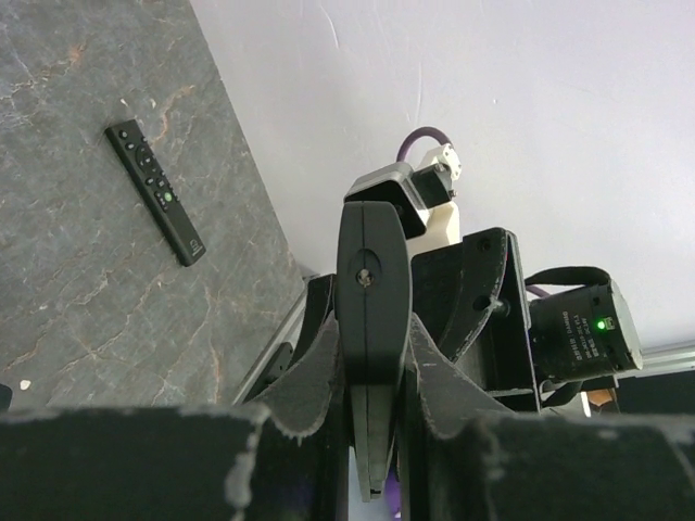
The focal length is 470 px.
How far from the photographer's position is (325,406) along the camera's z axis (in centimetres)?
7.9

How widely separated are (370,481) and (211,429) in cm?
9.5

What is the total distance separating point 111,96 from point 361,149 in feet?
1.24

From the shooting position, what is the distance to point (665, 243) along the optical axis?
27.85 inches

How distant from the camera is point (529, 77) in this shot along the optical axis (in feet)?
2.17

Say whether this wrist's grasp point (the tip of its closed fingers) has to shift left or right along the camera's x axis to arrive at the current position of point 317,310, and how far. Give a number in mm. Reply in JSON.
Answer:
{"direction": "left", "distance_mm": 26}

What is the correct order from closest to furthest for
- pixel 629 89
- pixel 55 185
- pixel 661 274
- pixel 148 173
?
pixel 55 185 → pixel 148 173 → pixel 629 89 → pixel 661 274

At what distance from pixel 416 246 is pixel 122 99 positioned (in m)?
0.37

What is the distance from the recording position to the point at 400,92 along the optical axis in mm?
708

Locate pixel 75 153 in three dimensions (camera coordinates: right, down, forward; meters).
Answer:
(-0.230, -0.091, 0.413)

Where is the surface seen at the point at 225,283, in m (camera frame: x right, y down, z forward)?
(-0.146, 0.028, 0.575)

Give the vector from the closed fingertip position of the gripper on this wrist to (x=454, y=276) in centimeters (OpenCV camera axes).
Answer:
(4.5, -1.2, 8.7)

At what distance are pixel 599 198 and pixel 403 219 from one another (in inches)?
22.40

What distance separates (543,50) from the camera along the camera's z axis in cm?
64.2

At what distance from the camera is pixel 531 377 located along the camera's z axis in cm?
20.4

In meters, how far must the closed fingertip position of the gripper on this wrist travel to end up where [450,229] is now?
0.14

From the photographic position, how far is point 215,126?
643 millimetres

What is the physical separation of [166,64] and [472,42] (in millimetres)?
412

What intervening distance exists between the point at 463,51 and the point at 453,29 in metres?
0.03

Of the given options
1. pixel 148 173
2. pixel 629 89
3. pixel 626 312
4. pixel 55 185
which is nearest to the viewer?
pixel 626 312

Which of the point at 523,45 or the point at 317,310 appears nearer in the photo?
the point at 317,310

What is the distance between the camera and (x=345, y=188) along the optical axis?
783 mm

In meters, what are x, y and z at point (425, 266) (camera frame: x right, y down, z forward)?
(0.043, 0.003, 0.253)

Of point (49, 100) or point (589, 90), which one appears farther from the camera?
point (589, 90)

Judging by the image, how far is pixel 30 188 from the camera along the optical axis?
366 mm

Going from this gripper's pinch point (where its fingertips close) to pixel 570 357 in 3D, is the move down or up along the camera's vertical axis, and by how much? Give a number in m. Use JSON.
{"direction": "down", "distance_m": 0.037}

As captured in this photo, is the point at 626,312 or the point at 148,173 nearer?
the point at 626,312
